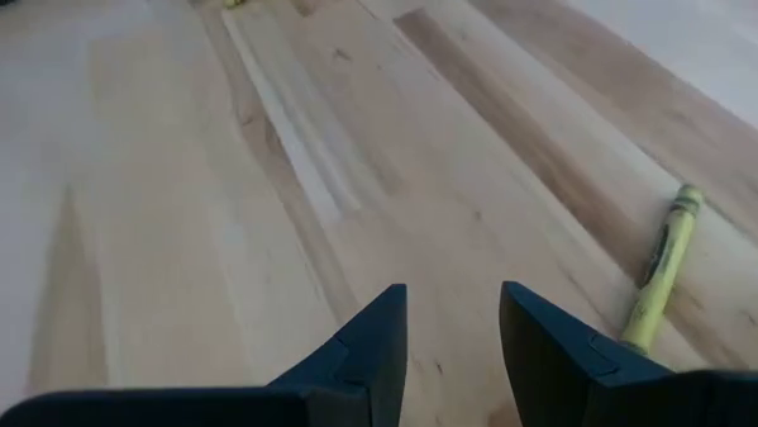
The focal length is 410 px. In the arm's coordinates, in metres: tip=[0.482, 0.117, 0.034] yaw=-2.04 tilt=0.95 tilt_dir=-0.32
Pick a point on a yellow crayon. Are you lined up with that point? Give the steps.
Yellow crayon: pixel (678, 226)
Going straight down, the gripper lands at: (465, 340)
Error right in the image ~ 0.079 m
Error up in the image ~ 0.037 m
Image right, in the arm's axes = (cos(yaw), sin(yaw)) = (cos(-2.04), sin(-2.04)) = (-0.452, -0.892)
Image up, in the arm's axes = (-sin(yaw), cos(yaw)) = (0.892, -0.452)
Move = error right * image right + error up * image up = 0.079 * (-0.452, -0.892) + 0.037 * (0.892, -0.452) = (-0.003, -0.087) m
Goal = tip + move = (0.482, 0.117) + (-0.003, -0.087) = (0.479, 0.030) m
Length of the move = sqrt((-0.003)**2 + (-0.087)**2) = 0.087 m
Lined up (within 0.02 m)? 0.087 >= 0.02, so no
